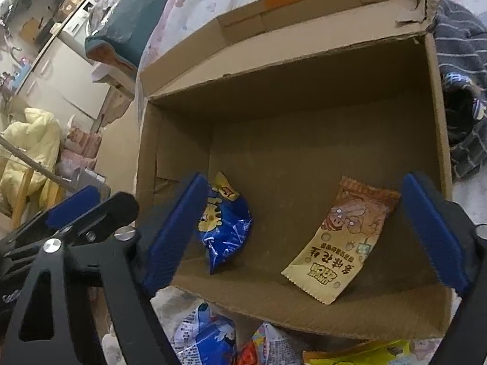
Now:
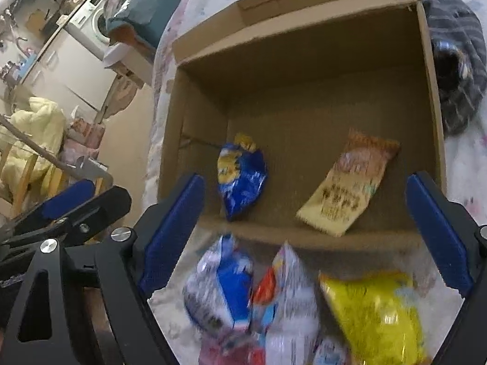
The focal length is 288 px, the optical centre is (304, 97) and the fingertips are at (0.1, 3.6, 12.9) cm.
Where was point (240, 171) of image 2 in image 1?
[221, 219]
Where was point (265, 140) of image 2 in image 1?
[249, 184]
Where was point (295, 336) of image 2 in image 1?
out of view
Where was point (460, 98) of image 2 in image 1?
[473, 143]
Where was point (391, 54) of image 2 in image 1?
[393, 84]
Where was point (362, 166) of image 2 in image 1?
[356, 222]
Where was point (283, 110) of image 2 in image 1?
[268, 148]
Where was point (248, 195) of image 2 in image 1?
[231, 245]
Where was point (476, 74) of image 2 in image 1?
out of view
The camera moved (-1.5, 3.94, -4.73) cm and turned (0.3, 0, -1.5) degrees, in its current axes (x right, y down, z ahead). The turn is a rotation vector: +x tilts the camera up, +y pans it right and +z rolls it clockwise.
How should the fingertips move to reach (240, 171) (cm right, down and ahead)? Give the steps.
Same point in image 1: (221, 219)
Lens distortion: too large to triangulate
Estimated depth ~ 31.4 cm
Right of the camera ~ -7.3 cm
Down from the camera ~ 8.4 cm
From the fingertips = (right, down, depth) - fingertips = (-7.3, 8.4, 31.4) - (0.1, 3.6, 12.9) = (-7.4, 4.8, 18.5) cm
Between the fingers? no
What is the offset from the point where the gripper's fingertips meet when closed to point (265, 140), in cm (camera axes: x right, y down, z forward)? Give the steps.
Same point in image 1: (249, 184)
Lens distortion: small
Without the rotation = (249, 184) rotated by (-0.3, 0, 1.5) degrees = (247, 184)
Disparity in y = 184 - 140 = 44 px
Pixels from centre = 184 - 97 = 87 px
Depth = (focal length * move down - pixels from centre * move ahead) / disparity = (288 * 3.94 - 87 * (-4.73)) / 44 = (1134.72 - (-411.51)) / 44 = 1546.23 / 44 = 35.1 cm
Right of the camera ~ -4.9 cm
Down from the camera ~ 5.3 cm
From the fingertips = (right, down, depth) - fingertips = (-4.9, 5.3, 35.1) - (0.1, 3.6, 12.9) = (-5.0, 1.7, 22.2) cm
Between the fingers? no
